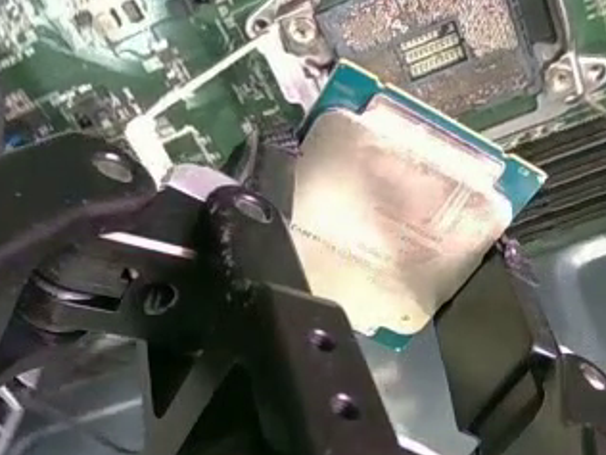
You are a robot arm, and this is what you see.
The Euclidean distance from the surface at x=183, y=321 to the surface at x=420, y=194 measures five centimetres.
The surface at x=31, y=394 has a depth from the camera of thirty-two centimetres.
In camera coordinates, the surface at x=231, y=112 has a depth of twenty-six centimetres.
